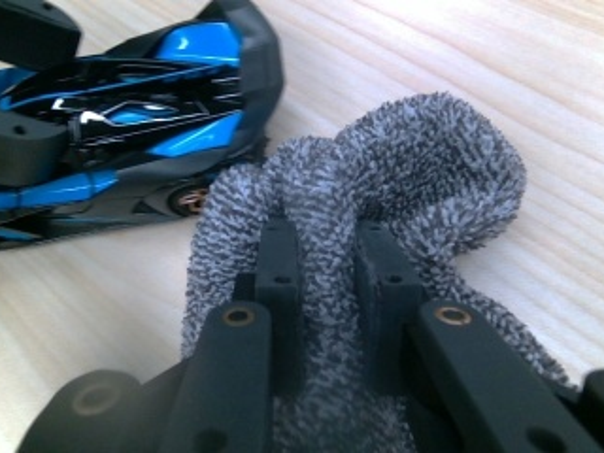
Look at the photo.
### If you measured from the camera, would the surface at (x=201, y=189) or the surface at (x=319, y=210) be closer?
surface at (x=319, y=210)

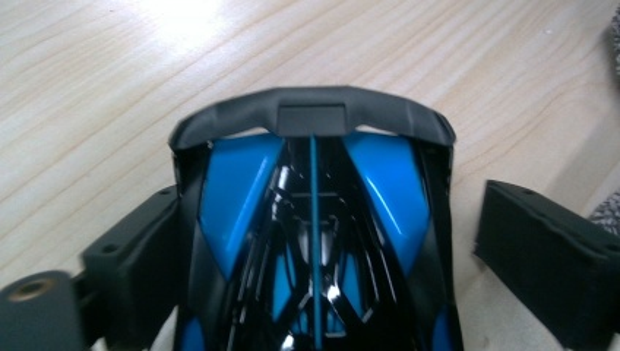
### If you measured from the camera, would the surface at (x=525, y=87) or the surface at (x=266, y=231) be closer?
surface at (x=266, y=231)

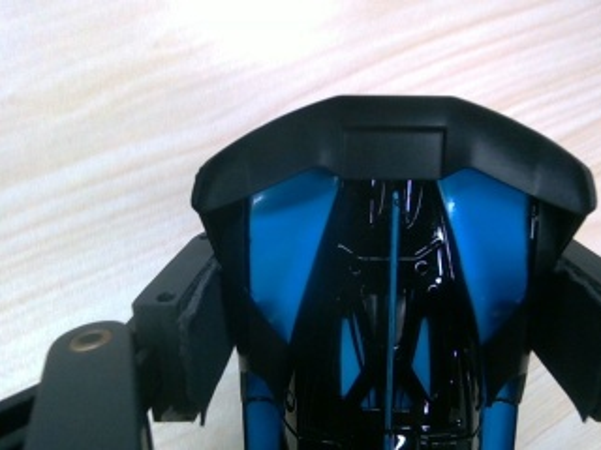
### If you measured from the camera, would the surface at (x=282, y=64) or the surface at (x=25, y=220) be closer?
surface at (x=25, y=220)

